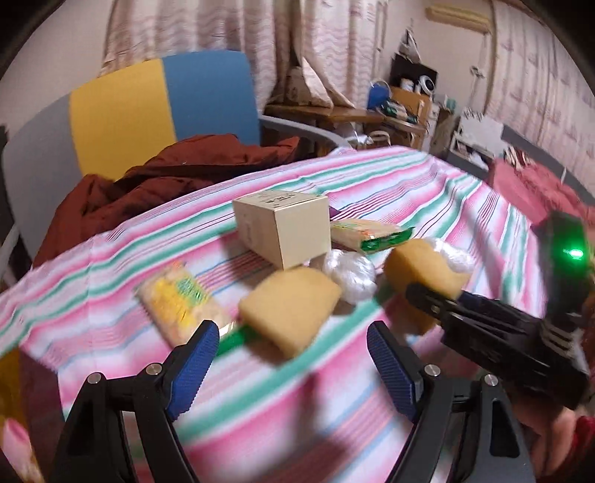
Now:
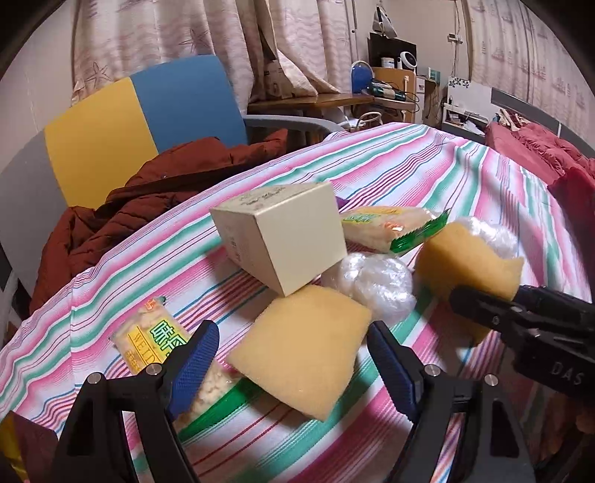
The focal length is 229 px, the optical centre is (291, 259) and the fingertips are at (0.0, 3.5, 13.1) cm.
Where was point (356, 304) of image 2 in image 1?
[332, 283]
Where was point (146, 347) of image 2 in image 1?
[170, 296]
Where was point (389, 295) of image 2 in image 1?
[358, 280]
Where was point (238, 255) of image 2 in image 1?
[249, 239]
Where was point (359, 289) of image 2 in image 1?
[336, 274]
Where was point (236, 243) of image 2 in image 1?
[251, 229]
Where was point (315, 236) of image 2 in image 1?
[311, 232]
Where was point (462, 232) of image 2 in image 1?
[425, 247]
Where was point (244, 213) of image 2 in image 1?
[263, 208]
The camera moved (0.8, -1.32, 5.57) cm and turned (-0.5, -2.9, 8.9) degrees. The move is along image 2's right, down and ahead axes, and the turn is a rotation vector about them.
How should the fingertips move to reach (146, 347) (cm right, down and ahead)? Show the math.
Same point in image 1: (170, 296)
Lens distortion: too large to triangulate
Depth by eye ≈ 11.5 cm
Right of the camera ≈ -9.1 cm
Down from the camera ≈ 5.5 cm
Offset = (right, down, depth) - fingertips = (-9.1, 5.5, 11.5) - (0.0, 3.5, 13.1) = (-9.1, 2.0, -1.6) cm
Between the fingers? no
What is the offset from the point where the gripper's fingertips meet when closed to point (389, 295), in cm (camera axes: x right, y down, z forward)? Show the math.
Same point in image 1: (358, 280)
Lens distortion: small
With the camera's turn undone = (358, 280) rotated by (0.5, 2.9, -8.9) degrees = (373, 267)
Disparity in y = 267 - 295 = -28 px
Pixels from centre = 267 - 259 = 8 px
Depth = (focal length · move down - pixels from centre · move ahead) / disparity = (229 · (-1.32) - 8 · 5.57) / (-28) = (-302.28 - 44.56) / (-28) = -346.84 / (-28) = 12.4 cm
Right of the camera ≈ 5.7 cm
Down from the camera ≈ 2.1 cm
Offset = (right, down, depth) - fingertips = (5.7, 2.1, 12.4) - (0.0, 3.5, 13.1) = (5.7, -1.4, -0.7) cm
Between the fingers? no
